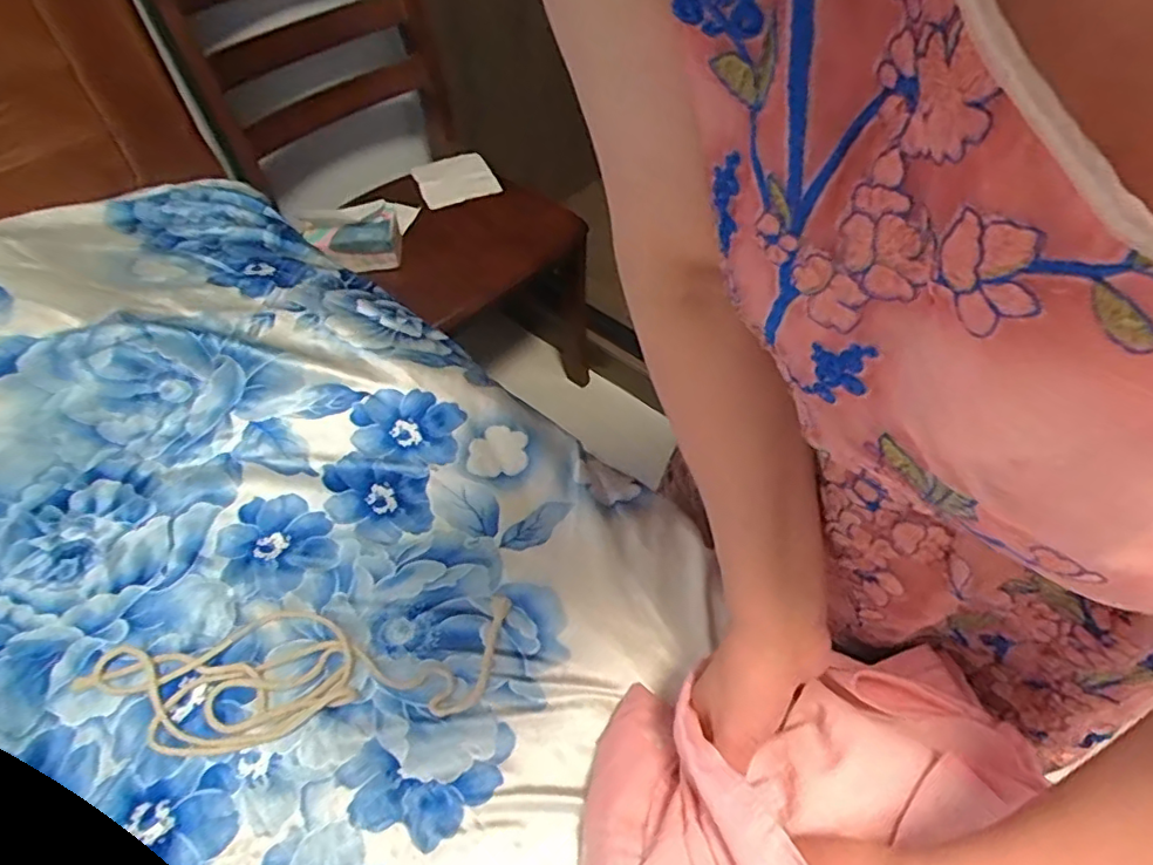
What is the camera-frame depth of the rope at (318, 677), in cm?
53.6
